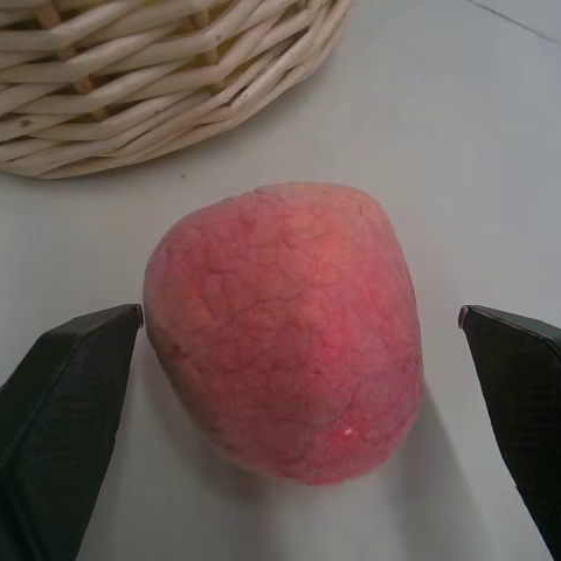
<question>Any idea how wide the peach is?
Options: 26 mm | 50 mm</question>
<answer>50 mm</answer>
